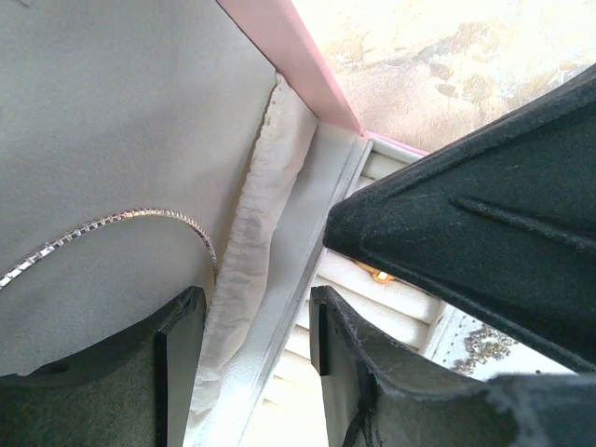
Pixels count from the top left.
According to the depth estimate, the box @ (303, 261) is 0.185 metres from the camera.
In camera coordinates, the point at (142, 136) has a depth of 0.096 metres.
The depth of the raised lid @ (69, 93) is 0.074 metres.
